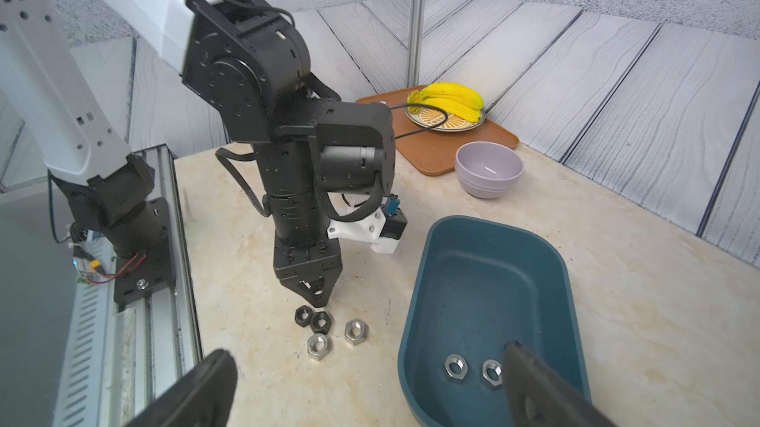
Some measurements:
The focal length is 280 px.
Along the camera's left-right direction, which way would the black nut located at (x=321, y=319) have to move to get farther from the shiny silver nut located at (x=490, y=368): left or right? Left.
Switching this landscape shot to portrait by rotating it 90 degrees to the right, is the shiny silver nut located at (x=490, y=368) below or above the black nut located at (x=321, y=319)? Below.
